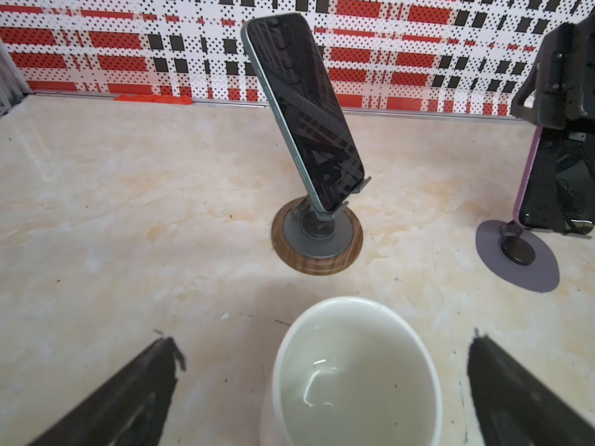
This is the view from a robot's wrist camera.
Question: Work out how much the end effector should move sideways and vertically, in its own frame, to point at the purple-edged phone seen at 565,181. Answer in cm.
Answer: 20.9 cm right; 3.0 cm down

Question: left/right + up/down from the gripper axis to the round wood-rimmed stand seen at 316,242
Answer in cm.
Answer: 0.3 cm left; 9.5 cm down

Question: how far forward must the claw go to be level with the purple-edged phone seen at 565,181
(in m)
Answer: 0.170 m

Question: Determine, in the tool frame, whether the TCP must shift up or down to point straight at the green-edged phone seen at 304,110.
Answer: up

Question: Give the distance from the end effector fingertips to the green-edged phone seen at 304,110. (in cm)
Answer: 17.8 cm

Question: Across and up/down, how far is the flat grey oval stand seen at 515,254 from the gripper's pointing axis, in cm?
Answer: 20.5 cm right; 12.1 cm down

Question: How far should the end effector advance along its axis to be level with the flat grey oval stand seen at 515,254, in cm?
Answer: 19.2 cm

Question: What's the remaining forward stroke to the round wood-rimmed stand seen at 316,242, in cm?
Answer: 17.7 cm

